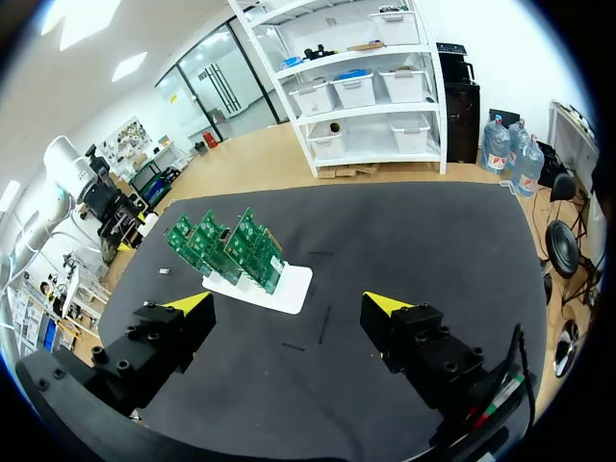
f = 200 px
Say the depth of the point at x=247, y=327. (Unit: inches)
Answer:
11 in
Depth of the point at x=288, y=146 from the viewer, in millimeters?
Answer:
2512 mm
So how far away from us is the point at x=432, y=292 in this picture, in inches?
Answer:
9 in
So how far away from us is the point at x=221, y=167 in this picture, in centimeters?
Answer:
294 cm
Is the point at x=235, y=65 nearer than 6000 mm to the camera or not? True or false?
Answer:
true
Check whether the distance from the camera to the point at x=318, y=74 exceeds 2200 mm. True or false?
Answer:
false
